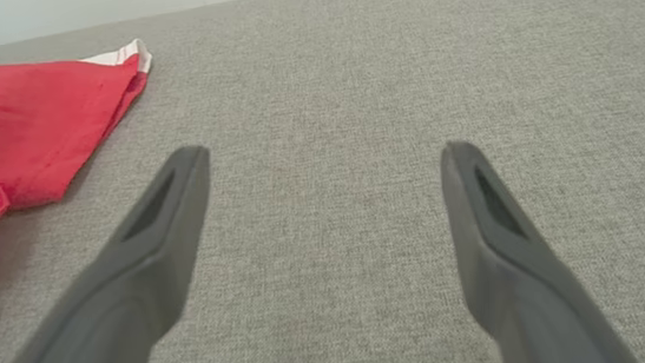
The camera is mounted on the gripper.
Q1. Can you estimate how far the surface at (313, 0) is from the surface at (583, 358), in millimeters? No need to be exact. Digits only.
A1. 352

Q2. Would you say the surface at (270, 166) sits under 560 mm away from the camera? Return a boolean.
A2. True

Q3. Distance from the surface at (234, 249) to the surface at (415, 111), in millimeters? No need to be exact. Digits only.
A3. 103

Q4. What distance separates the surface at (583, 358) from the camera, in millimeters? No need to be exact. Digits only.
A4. 70

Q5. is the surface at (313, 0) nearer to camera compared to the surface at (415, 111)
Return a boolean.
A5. False

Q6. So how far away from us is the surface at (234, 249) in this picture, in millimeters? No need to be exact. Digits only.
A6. 216

